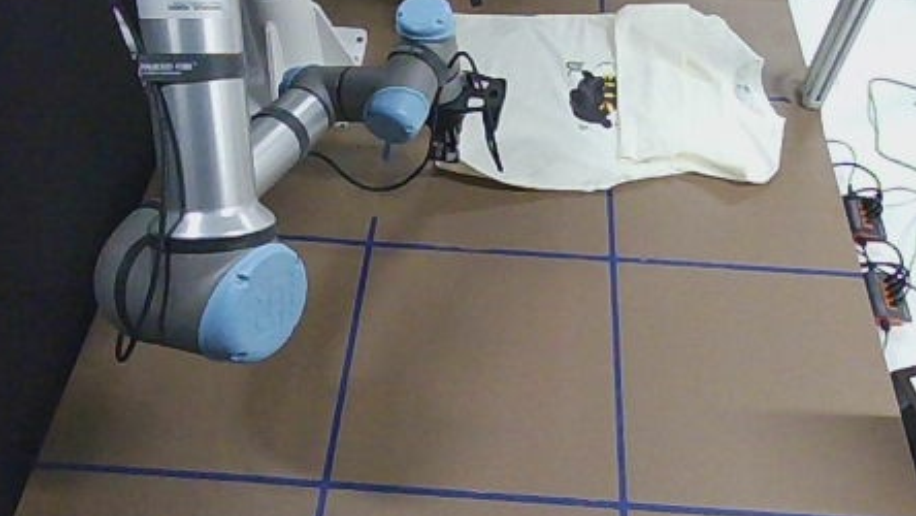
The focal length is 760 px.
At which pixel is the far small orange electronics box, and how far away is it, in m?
(863, 211), 1.381 m
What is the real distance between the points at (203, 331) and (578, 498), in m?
0.562
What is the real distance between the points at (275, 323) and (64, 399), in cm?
55.6
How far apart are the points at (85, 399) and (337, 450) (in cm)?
37.6
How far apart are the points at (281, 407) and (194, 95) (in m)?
0.555
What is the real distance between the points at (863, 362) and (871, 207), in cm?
37.4
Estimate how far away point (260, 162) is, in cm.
90.9
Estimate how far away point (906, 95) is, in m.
1.611
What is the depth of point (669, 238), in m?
1.263
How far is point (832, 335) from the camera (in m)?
1.156
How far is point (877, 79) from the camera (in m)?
1.641
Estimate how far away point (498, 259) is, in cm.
123.1
